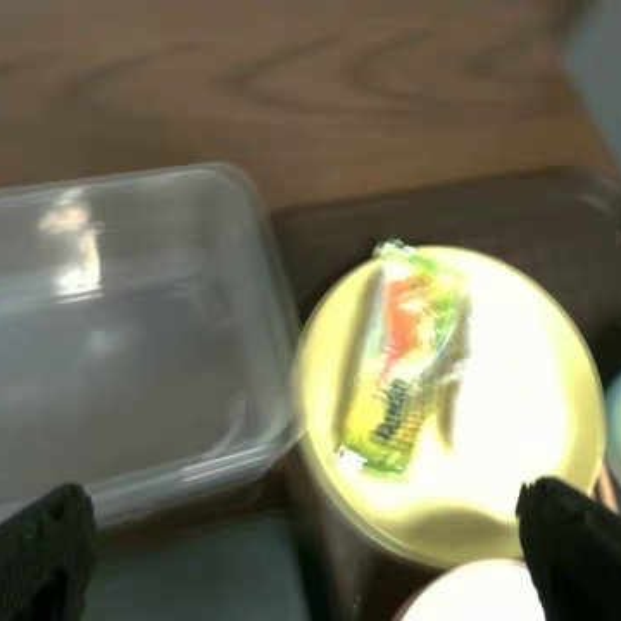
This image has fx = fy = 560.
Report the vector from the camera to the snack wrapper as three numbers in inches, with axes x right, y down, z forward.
(2.5, 1.0, 13.1)

